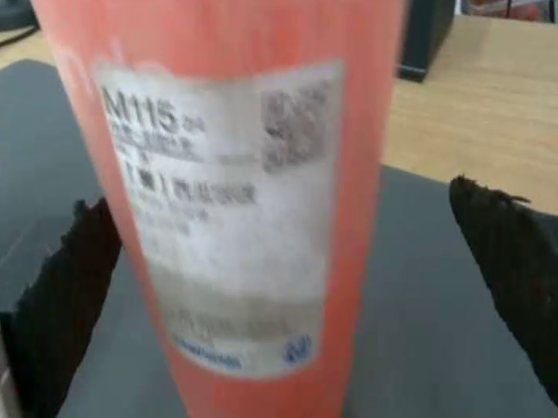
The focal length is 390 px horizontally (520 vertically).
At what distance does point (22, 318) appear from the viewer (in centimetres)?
7.2

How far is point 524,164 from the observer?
0.257 meters

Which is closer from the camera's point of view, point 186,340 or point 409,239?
point 186,340

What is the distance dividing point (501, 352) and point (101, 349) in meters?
0.185

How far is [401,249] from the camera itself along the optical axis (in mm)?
214

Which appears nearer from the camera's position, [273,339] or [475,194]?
[273,339]

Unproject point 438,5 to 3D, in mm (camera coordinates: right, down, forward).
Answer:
(135, -129, 325)

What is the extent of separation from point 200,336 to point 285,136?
0.141ft

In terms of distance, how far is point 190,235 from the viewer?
0.070 metres

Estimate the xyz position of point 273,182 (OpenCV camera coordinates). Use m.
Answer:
(-0.001, -0.003, 0.066)

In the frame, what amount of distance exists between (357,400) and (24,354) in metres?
0.129

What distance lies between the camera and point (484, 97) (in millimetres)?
316

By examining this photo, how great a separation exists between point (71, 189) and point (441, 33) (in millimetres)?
336

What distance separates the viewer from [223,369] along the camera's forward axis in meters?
0.093

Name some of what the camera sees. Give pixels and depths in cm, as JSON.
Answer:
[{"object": "cup", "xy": [223, 139], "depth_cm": 6.1}]

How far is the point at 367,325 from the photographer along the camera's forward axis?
0.610 ft

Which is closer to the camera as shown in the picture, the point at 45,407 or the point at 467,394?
the point at 45,407

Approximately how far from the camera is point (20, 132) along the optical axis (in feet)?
1.066
